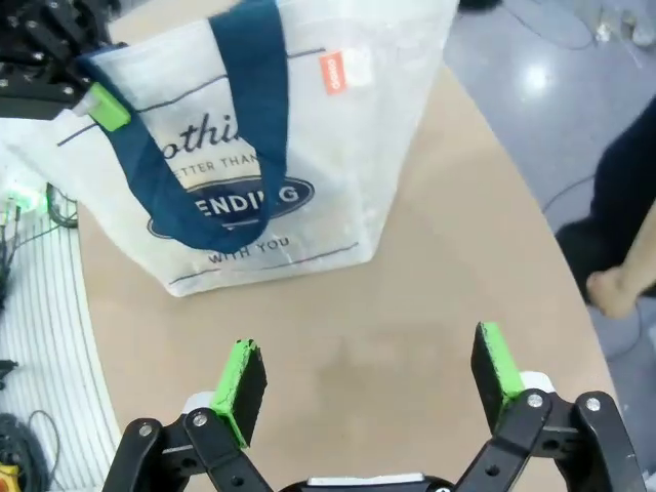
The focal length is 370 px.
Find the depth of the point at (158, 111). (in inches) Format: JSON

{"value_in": 8.3}

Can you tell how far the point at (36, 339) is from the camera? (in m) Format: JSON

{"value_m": 0.573}

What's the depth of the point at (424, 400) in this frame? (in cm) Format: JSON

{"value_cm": 37.4}

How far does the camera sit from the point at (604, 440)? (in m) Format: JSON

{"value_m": 0.061}

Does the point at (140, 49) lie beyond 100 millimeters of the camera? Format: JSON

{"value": true}

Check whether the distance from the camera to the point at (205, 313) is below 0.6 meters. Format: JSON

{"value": true}

